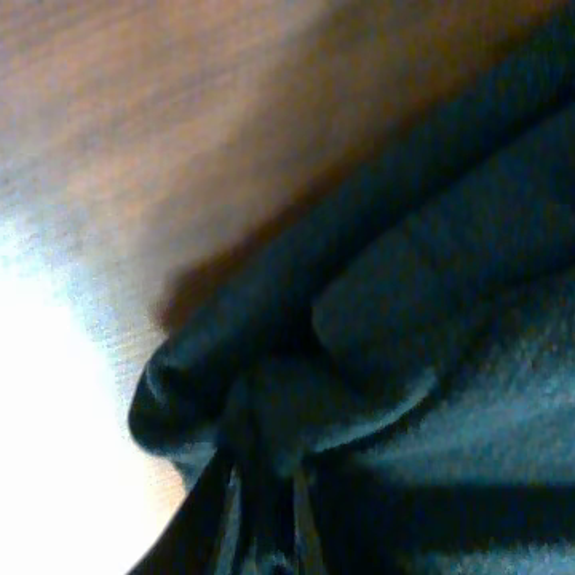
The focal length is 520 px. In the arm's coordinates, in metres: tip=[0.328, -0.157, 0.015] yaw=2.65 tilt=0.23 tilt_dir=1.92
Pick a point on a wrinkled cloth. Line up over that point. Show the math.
Wrinkled cloth: pixel (465, 393)
Going straight down, the gripper lands at: (249, 372)
Gap right in the picture ~ 0.040 m
Gap up in the picture ~ 0.009 m (measured in the arm's xy plane; from this camera angle, the point appears below the landing spot)
Picture right, in the arm's axes = (cos(yaw), sin(yaw)) = (cos(2.65), sin(2.65)) = (-0.882, 0.472)
Picture up, in the arm's axes = (-sin(yaw), cos(yaw)) = (-0.472, -0.882)
Move = gap right * picture right + gap up * picture up = 0.040 * (-0.882, 0.472) + 0.009 * (-0.472, -0.882) = (-0.040, 0.011) m
New position = tip + move = (0.328, -0.157) + (-0.040, 0.011) = (0.288, -0.146) m
Distance to move = sqrt((-0.040)**2 + 0.011**2) = 0.041 m
Already lined up (within 0.02 m)? 0.041 >= 0.02, so no
